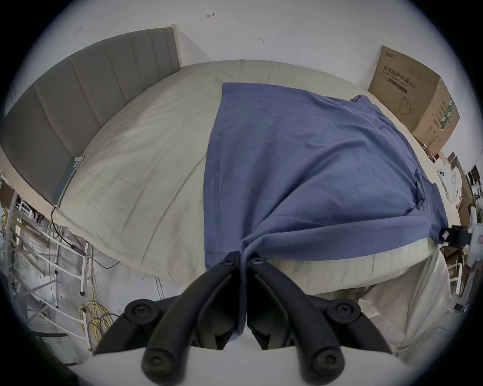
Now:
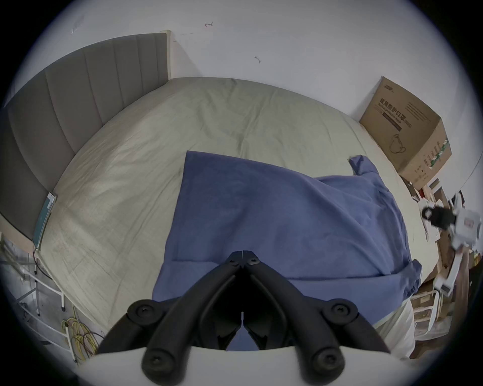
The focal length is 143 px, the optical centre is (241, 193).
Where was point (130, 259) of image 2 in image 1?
[161, 166]
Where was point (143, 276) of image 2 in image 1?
[173, 176]
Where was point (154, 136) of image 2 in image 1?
[180, 96]
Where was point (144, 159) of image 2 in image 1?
[174, 108]
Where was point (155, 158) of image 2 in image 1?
[185, 105]
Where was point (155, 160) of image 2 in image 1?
[185, 106]
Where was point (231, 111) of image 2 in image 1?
[245, 77]
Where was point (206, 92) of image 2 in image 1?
[219, 69]
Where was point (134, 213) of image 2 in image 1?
[168, 137]
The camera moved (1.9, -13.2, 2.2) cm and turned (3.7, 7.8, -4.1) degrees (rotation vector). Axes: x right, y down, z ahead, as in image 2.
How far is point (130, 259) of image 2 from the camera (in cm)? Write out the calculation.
In image 1: (161, 166)
Lens distortion: too large to triangulate
Depth by eye ~ 15.0 cm
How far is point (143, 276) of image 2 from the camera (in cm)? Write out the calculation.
In image 1: (173, 176)
Lens distortion: too large to triangulate
Depth by eye ~ 14.2 cm
